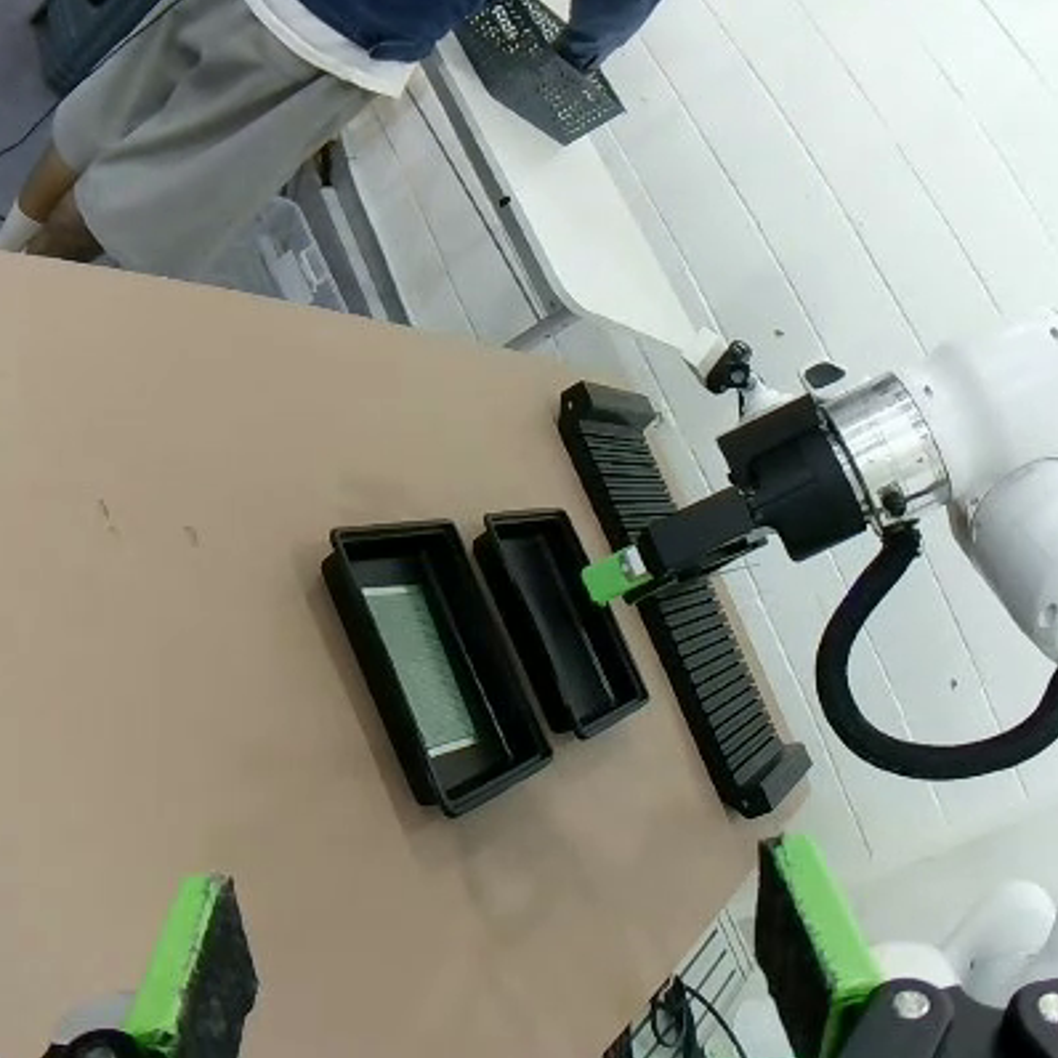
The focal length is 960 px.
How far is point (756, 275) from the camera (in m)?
2.014
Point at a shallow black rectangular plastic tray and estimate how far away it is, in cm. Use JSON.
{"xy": [426, 556], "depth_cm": 67.8}
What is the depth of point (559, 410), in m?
1.001
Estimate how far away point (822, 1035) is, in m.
0.101
